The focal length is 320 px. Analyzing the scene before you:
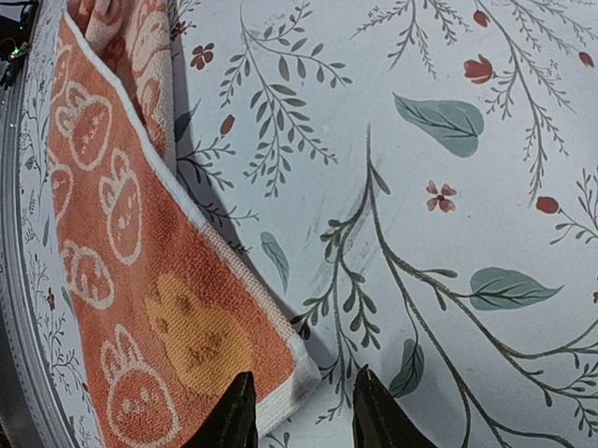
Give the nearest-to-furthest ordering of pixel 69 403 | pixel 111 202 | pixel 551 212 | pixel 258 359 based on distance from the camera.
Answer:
1. pixel 551 212
2. pixel 258 359
3. pixel 111 202
4. pixel 69 403

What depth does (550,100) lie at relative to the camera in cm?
8.1

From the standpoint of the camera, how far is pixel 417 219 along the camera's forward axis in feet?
0.328

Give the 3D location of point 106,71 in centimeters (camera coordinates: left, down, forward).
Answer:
(12.1, -9.4, 15.7)

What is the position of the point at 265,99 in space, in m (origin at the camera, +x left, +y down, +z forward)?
(0.015, -0.051, 0.126)

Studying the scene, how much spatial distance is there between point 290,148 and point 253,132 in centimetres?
1.9

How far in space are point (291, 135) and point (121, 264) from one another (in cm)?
10.9

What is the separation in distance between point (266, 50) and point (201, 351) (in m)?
0.133

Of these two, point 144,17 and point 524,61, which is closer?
point 524,61

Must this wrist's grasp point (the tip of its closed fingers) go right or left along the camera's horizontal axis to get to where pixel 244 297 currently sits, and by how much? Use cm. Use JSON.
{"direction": "left", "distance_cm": 2.3}

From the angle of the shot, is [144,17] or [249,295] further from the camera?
[144,17]

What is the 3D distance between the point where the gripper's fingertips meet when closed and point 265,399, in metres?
0.027

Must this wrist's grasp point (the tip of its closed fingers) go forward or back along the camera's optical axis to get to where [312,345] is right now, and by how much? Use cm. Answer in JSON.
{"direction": "forward", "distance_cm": 1.9}

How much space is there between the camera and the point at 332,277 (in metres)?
0.111

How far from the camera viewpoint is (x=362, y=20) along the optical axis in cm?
11.0

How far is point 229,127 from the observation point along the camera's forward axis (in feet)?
0.436

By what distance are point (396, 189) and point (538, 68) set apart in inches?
2.83

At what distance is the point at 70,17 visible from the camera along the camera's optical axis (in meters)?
0.168

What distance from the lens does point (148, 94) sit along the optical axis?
14.0 cm

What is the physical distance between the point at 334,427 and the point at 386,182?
0.314ft

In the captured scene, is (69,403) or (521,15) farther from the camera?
(69,403)

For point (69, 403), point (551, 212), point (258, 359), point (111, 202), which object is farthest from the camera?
point (69, 403)

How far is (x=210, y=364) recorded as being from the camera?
120 mm

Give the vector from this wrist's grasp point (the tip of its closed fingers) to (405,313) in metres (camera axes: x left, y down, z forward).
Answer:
(-0.034, -0.022, 0.006)

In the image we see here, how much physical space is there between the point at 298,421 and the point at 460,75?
147 mm

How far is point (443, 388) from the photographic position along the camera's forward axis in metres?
0.092

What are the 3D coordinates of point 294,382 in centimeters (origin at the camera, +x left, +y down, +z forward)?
(0.2, 6.0, 10.9)
